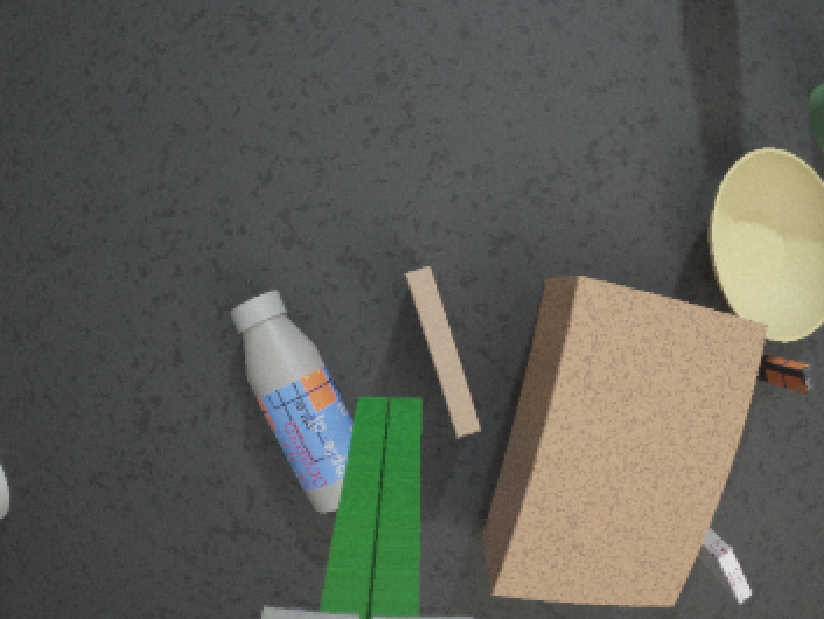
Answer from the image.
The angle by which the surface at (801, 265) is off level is 34 deg.
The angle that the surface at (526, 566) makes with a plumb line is 90 deg.
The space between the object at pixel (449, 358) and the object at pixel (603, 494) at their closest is 2.6 cm.
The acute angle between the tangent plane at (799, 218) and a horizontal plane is 36 deg.
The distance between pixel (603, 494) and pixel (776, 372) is 14.6 cm.
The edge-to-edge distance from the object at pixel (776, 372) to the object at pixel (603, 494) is 4.4 cm.
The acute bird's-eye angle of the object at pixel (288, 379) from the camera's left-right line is 65 deg.
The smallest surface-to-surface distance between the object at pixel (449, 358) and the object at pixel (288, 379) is 5.3 cm.
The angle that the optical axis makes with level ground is 86 deg.
